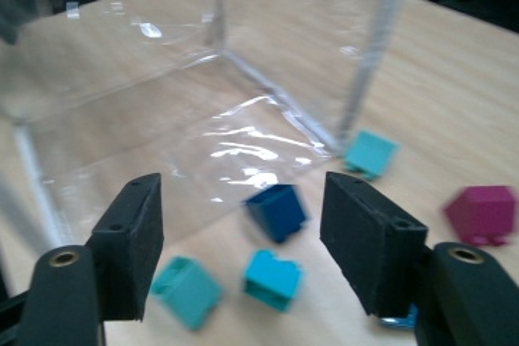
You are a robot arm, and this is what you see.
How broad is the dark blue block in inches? 1.3 inches
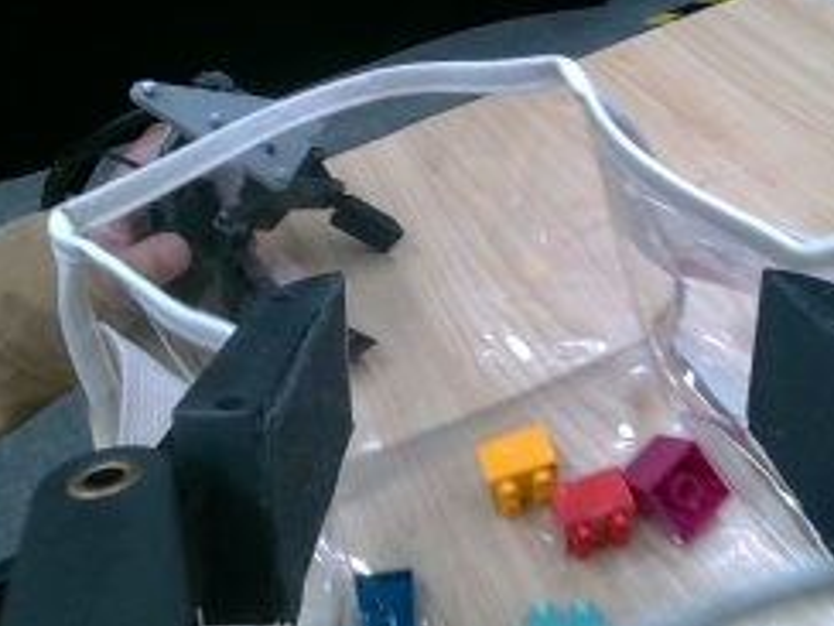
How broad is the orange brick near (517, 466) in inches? 1.2 inches
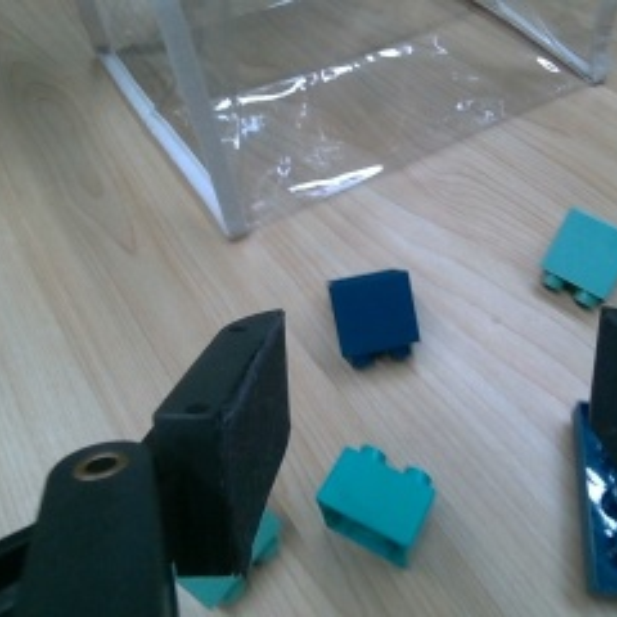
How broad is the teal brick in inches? 1.2 inches
